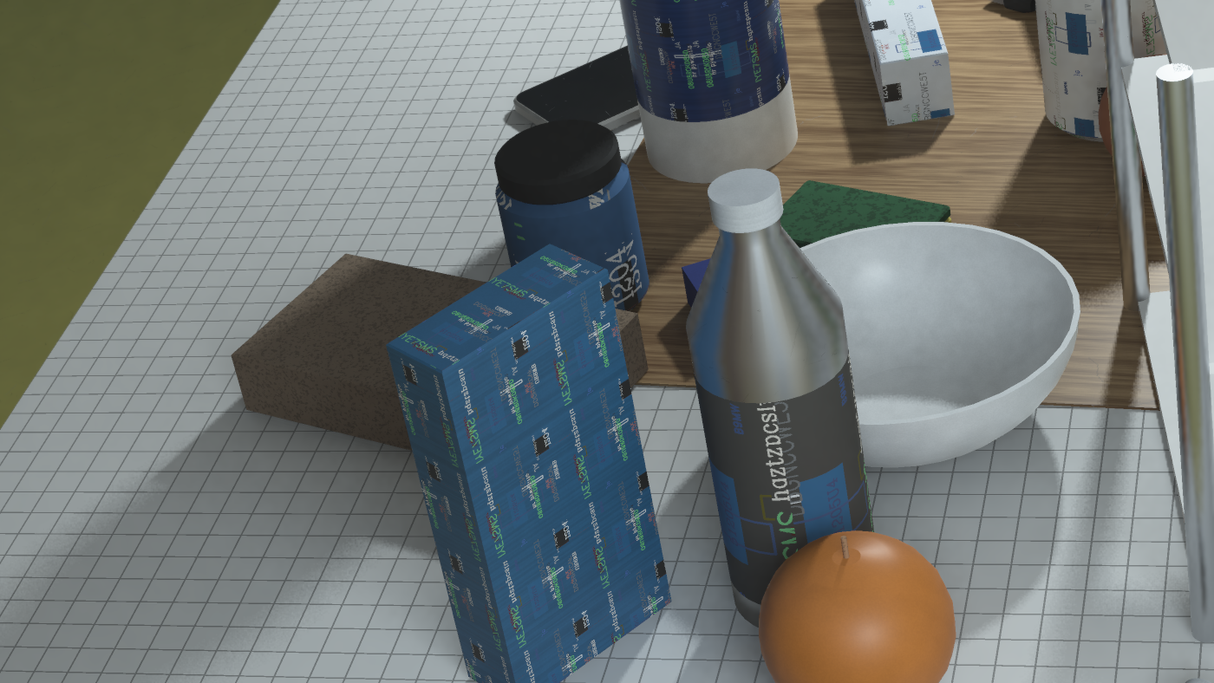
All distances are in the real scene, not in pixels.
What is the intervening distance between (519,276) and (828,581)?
0.602ft

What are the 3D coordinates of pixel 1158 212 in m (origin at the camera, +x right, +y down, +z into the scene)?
(0.242, -0.056, 1.232)

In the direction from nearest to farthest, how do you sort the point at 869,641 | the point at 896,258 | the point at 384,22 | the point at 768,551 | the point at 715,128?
the point at 869,641 < the point at 768,551 < the point at 896,258 < the point at 715,128 < the point at 384,22

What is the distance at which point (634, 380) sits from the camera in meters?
1.437

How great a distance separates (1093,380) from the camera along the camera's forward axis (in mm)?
1377

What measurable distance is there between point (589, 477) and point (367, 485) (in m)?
0.214

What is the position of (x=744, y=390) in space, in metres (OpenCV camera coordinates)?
(0.058, 0.021, 1.184)

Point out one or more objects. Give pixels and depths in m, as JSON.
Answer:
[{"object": "jar", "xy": [572, 201], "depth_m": 1.445}, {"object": "bowl", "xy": [947, 334], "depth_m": 1.412}]

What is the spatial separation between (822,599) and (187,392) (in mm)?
472

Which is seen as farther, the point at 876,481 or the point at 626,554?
the point at 876,481

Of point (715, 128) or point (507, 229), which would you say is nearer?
point (507, 229)

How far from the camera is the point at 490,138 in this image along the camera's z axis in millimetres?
1685

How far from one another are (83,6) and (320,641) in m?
2.541

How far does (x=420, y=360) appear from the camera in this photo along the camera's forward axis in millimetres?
1154

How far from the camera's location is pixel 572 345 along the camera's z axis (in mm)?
1190

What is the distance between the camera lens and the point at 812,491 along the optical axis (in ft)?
3.977

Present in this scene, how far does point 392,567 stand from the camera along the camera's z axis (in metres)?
1.346

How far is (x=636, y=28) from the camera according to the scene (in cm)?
156.1
